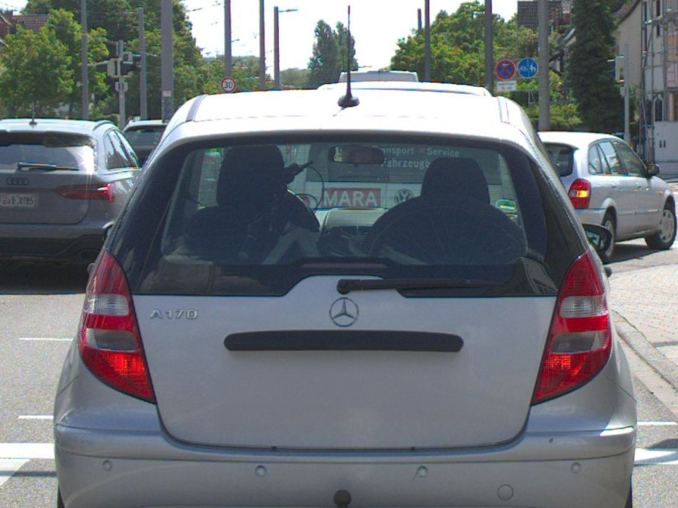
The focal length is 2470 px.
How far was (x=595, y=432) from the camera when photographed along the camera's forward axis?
271 inches

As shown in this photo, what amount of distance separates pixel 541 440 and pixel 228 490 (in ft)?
2.88

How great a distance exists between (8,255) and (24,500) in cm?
1160

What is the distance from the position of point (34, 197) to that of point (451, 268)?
1448 centimetres

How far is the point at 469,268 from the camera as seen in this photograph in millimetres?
6832

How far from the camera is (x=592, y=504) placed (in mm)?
6830

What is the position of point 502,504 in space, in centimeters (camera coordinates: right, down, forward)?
(45, 69, 681)

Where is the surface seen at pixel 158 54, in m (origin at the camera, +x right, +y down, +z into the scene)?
(-4.50, -4.93, 61.36)

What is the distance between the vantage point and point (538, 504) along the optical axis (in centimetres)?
683

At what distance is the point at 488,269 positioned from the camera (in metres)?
6.88

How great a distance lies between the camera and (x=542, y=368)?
6870 mm

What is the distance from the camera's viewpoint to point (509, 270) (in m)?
6.96

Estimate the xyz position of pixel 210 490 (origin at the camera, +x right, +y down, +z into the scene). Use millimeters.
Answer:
(-354, 647, 6842)

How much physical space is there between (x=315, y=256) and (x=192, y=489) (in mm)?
1021

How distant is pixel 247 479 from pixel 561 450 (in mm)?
878

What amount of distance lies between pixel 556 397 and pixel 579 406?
0.37 feet

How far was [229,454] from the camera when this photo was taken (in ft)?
22.5

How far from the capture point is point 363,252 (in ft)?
25.7
